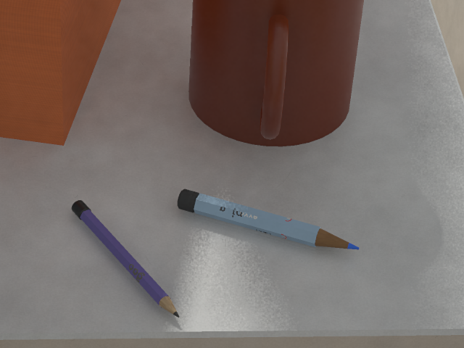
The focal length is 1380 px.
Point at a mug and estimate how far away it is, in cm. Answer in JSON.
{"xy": [275, 40], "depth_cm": 66.5}
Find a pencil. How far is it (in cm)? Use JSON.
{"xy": [124, 257], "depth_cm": 65.0}
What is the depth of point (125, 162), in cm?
71.6
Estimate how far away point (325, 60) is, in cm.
70.7
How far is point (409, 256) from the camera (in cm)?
67.2
